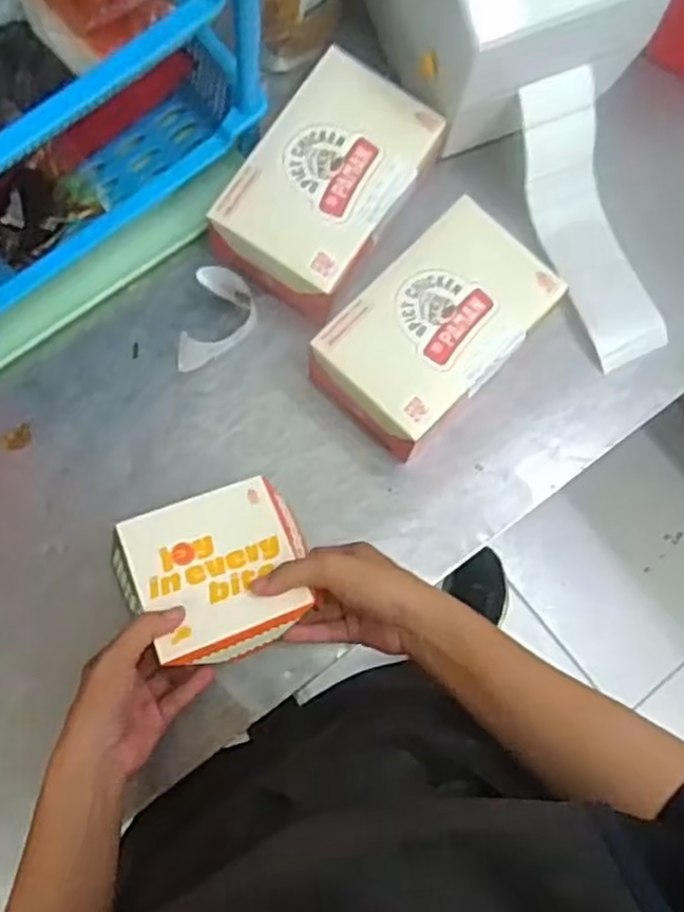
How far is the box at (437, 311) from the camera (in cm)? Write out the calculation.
Opposite edges: (517, 239), (346, 412)
Physical size: about 19.0 cm
Size in pixels = sqrt((517 - 346)^2 + (412 - 239)^2) = 243 px
Focal length: about 780 px
Distance from the camera = focal length * physical size / size in pixels = 780 * 19.0 / 243 = 61.0 cm
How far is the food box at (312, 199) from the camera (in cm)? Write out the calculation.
Opposite edges: (392, 82), (254, 281)
Physical size: about 19.3 cm
Size in pixels = sqrt((392 - 254)^2 + (281 - 82)^2) = 242 px
Distance from the camera = focal length * physical size / size in pixels = 780 * 19.3 / 242 = 62.2 cm
